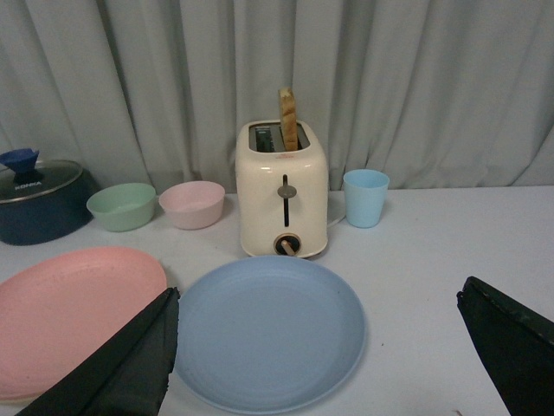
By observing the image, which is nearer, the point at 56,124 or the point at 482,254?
the point at 482,254

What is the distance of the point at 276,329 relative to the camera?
40.9 centimetres

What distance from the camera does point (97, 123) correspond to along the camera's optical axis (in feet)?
1.976

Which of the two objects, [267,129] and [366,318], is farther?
[267,129]

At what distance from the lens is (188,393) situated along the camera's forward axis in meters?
0.344

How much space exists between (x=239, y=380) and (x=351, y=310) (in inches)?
5.99

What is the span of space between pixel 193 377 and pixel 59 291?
0.251 meters

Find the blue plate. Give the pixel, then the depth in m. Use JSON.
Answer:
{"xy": [268, 334], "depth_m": 0.403}

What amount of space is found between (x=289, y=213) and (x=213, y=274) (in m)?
0.132

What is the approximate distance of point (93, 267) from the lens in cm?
50.8

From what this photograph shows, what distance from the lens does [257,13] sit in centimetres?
51.9

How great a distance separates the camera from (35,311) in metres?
0.439

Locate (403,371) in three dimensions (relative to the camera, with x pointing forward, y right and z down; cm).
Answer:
(36.2, 13.4, 16.8)

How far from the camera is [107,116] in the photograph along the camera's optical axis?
597 millimetres

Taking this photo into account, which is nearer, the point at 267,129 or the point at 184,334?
the point at 184,334

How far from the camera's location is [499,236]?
22.46 inches

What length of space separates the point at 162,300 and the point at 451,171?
2.358ft

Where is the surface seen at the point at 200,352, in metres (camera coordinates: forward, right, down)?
(0.382, -0.086, 0.156)
